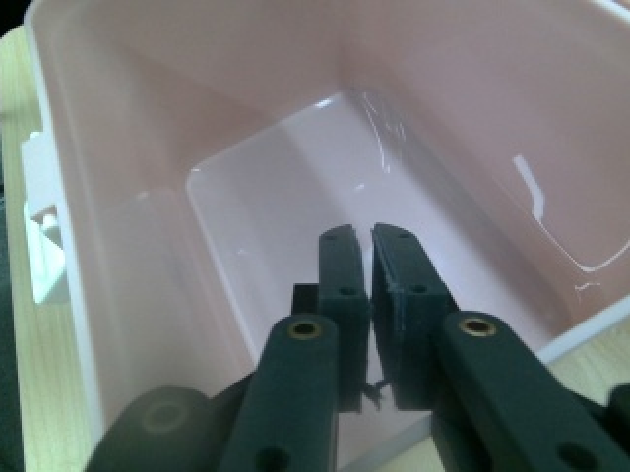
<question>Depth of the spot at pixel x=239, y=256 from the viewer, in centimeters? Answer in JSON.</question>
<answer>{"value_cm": 24.7}</answer>
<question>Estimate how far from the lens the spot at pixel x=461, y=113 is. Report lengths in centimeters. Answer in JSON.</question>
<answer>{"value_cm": 24.4}</answer>
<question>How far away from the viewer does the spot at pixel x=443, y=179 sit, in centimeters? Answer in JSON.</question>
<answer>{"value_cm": 24.4}</answer>
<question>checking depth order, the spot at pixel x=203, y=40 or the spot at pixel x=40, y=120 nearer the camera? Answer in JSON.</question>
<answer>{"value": "spot at pixel x=203, y=40"}</answer>
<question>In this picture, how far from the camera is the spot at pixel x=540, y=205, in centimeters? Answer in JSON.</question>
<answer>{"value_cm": 21.7}</answer>
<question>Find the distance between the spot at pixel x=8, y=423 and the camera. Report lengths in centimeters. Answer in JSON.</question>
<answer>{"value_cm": 31.8}</answer>
